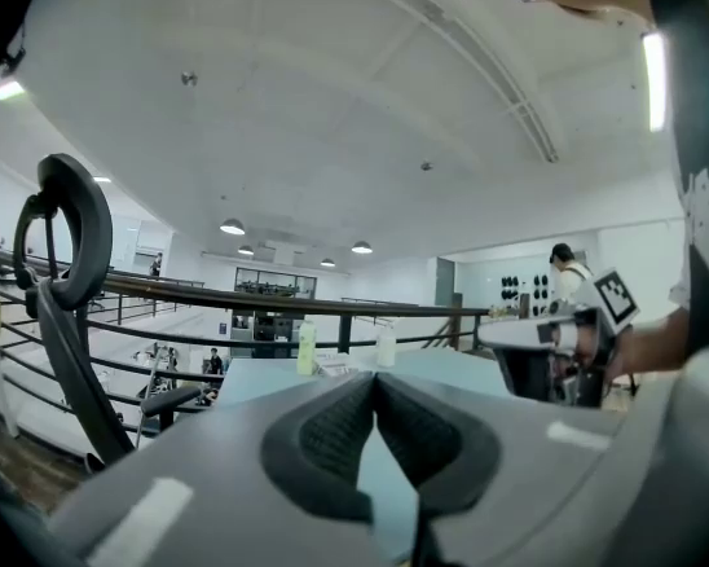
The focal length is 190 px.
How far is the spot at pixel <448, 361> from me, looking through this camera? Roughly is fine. 93 centimetres, roughly.
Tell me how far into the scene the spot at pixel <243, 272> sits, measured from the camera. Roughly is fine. The camera is 675 centimetres from the spot at pixel <243, 272>.
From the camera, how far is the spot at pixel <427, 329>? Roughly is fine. Around 373 centimetres.
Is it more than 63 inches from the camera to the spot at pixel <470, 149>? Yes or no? yes
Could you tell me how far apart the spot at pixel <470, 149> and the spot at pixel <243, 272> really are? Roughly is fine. Roughly 755 centimetres in a straight line.
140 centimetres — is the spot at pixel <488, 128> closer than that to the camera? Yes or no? no
